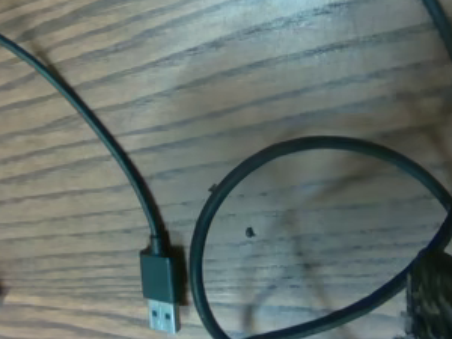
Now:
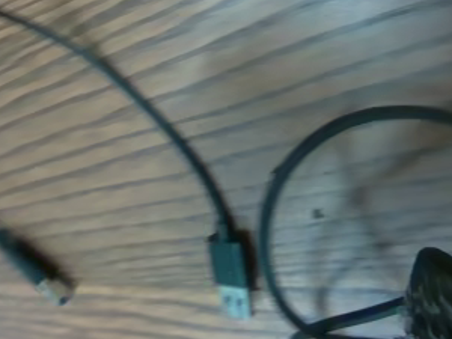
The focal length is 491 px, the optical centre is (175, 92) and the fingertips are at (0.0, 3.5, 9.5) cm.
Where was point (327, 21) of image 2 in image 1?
[272, 49]
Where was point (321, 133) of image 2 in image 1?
[260, 156]
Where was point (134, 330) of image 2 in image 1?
out of view
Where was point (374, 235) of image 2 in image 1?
[301, 256]
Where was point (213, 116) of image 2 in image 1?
[156, 132]
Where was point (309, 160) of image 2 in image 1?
[247, 181]
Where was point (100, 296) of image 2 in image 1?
[28, 305]
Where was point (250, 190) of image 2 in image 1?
[187, 206]
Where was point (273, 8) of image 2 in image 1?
[222, 31]
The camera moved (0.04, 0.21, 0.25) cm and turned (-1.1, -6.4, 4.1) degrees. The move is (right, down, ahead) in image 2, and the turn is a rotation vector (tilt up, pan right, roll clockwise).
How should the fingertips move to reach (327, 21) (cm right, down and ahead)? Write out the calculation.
Match in image 1: (272, 49)
Lens distortion: small
Without the rotation = (272, 49) rotated by (1.1, 6.4, -4.1) degrees = (327, 29)
Parallax in y = 29 - 21 = 8 px, too small to triangulate
Estimated depth ≈ 14.9 cm
Right of the camera = (x - centre x) * depth / focal length = (327 - 175) * 14.9 / 491 = 4.6 cm
Down from the camera = (y - centre y) * depth / focal length = (21 - 92) * 14.9 / 491 = -2.2 cm
From the fingertips = (right, down, depth) - fingertips = (4.6, -2.2, 14.9) - (0.0, 3.5, 9.5) = (4.6, -5.7, 5.4) cm
Between the fingers? no
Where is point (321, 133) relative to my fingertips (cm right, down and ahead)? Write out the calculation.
Match in image 1: (260, 156)
Lens distortion: small
Without the rotation = (260, 156) rotated by (1.1, 6.4, -4.1) degrees = (322, 140)
Parallax in y = 140 - 133 = 7 px, too small to triangulate
Estimated depth ≈ 15.9 cm
Right of the camera = (x - centre x) * depth / focal length = (321 - 175) * 15.9 / 491 = 4.7 cm
Down from the camera = (y - centre y) * depth / focal length = (133 - 92) * 15.9 / 491 = 1.3 cm
From the fingertips = (right, down, depth) - fingertips = (4.7, 1.3, 15.9) - (0.0, 3.5, 9.5) = (4.7, -2.2, 6.4) cm
Between the fingers? no
